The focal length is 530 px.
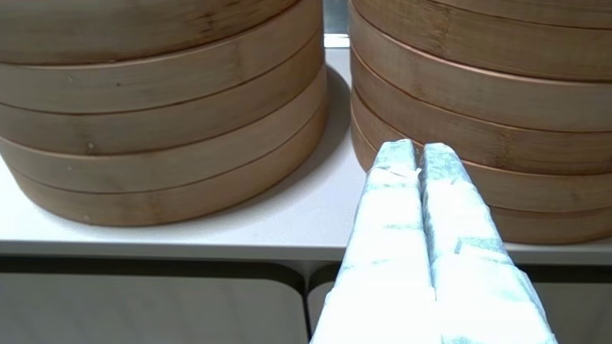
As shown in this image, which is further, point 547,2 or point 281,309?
point 281,309

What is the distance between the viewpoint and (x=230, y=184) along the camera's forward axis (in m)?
0.40

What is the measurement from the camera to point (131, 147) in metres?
0.36

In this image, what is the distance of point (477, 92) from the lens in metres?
0.30

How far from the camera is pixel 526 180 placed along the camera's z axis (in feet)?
1.08

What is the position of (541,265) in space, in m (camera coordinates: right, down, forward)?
(0.177, 0.071, 0.377)

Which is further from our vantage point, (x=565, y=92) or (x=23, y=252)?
(x=23, y=252)

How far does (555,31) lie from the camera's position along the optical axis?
0.859 feet

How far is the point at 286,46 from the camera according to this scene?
0.36 m

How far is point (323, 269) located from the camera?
1.326 ft

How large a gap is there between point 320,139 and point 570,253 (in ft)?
0.72

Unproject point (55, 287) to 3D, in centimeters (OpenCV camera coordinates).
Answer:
(-19.4, 9.1, 43.5)

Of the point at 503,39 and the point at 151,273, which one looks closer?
the point at 503,39

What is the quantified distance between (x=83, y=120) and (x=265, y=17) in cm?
13.1

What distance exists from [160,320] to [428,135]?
27.2 cm

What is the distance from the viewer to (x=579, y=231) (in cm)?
35.0

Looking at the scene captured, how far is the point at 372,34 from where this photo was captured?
342mm

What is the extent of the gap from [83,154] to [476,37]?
0.858 feet

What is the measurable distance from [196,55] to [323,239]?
0.496 ft

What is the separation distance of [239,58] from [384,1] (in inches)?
3.85

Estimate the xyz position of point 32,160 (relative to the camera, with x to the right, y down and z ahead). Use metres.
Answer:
(-0.187, -0.008, 0.386)
